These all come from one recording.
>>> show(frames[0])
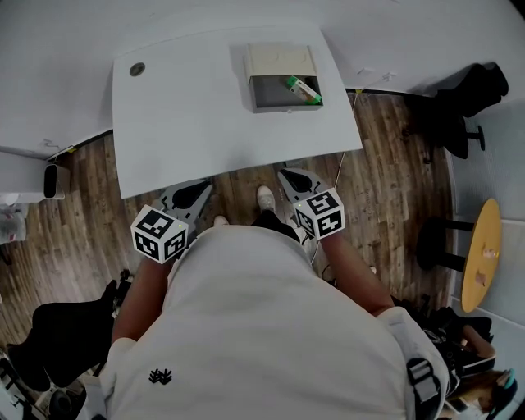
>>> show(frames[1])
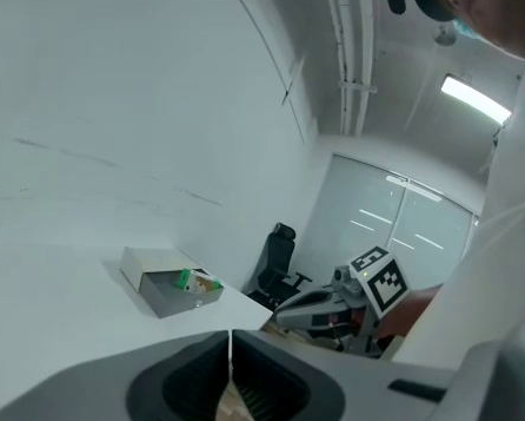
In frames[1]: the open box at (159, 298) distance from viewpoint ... 32 centimeters.
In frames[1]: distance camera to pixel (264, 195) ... 159 centimeters.
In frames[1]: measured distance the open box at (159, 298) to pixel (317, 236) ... 228 centimeters.
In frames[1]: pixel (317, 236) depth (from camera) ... 238 centimeters.
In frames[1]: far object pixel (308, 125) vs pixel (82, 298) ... Pixel (308, 125).
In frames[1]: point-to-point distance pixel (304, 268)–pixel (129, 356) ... 249 centimeters.
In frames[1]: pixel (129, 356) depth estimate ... 5 centimeters.
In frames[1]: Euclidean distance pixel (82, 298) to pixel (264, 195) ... 145 centimeters.
